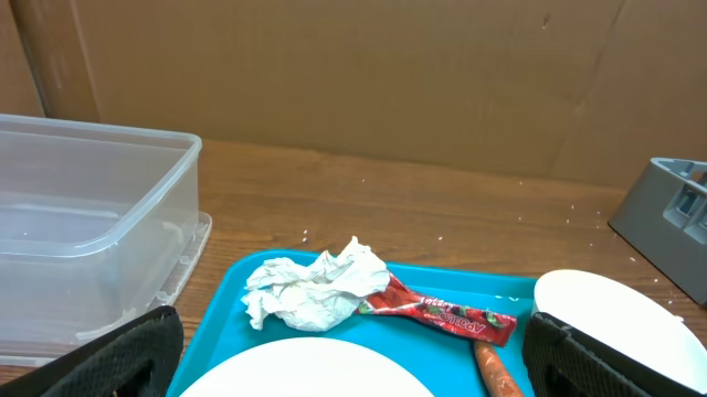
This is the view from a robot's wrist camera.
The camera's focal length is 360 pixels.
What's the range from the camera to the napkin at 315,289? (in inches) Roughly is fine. 11 inches
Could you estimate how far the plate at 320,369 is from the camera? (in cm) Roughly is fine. 25 centimetres
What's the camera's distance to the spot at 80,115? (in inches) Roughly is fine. 24 inches
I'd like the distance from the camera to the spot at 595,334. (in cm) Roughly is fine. 31 centimetres
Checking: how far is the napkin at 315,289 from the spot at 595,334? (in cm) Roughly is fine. 25 centimetres
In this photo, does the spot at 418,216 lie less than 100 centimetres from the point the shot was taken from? yes
